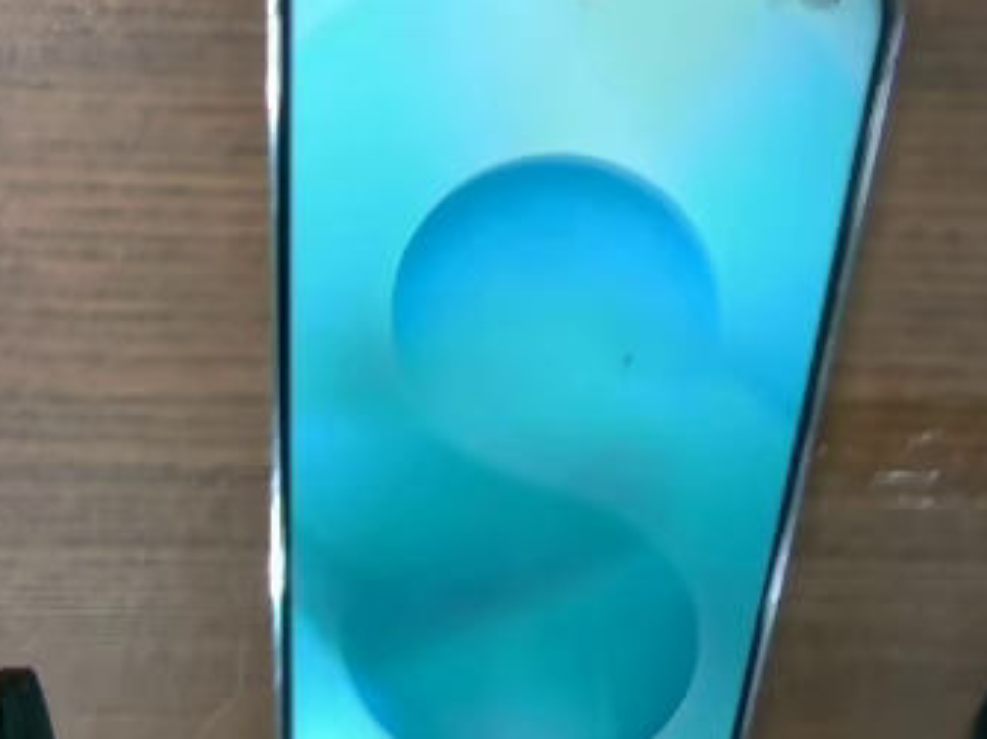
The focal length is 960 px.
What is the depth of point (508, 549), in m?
0.13
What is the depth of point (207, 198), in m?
0.12
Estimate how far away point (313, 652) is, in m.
0.14
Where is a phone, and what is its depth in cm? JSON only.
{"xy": [575, 98], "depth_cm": 11.0}
